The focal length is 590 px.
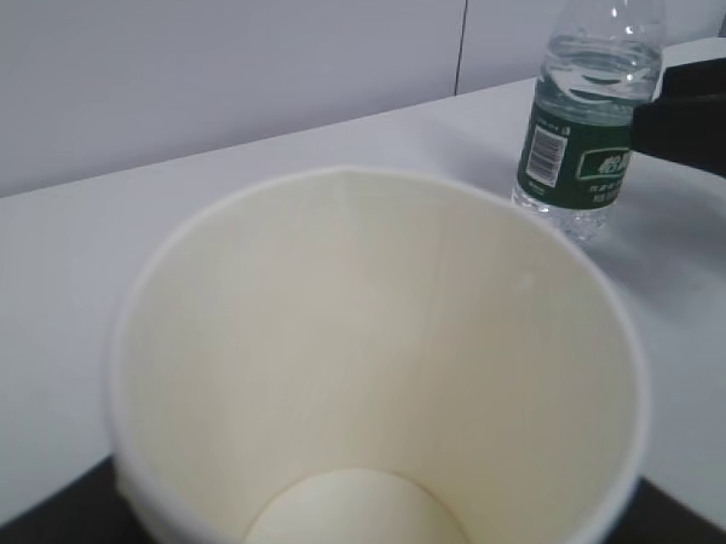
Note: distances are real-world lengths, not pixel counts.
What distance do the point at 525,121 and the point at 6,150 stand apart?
1.206ft

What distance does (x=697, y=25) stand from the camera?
63.9 centimetres

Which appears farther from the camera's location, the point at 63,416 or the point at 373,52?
the point at 373,52

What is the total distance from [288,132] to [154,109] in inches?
4.13

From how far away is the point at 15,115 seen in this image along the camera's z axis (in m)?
0.35

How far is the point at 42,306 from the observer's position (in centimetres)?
29.1

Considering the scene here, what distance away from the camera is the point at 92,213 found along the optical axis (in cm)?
35.5

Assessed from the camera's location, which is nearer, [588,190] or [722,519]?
[722,519]

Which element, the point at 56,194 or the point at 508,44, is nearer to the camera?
the point at 56,194

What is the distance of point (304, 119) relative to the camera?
0.46 meters

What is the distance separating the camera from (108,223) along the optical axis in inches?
13.67

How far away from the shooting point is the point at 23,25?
329 millimetres

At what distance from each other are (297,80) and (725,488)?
360mm

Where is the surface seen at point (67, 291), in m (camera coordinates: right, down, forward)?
(-0.148, 0.010, 0.299)

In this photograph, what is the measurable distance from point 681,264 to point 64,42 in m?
0.37

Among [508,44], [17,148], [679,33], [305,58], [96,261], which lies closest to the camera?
[96,261]

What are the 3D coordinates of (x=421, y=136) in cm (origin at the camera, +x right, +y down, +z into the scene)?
(4.5, -10.4, 45.0)

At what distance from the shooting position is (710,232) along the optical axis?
1.184 feet

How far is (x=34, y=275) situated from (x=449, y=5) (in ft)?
1.18

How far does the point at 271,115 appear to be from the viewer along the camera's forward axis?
1.462ft

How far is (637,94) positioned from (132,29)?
28.9 centimetres

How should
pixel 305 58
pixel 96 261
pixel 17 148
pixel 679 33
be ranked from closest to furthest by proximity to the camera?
1. pixel 96 261
2. pixel 17 148
3. pixel 305 58
4. pixel 679 33

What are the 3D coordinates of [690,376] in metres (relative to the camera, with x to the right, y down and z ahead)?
(0.145, 0.046, 0.270)
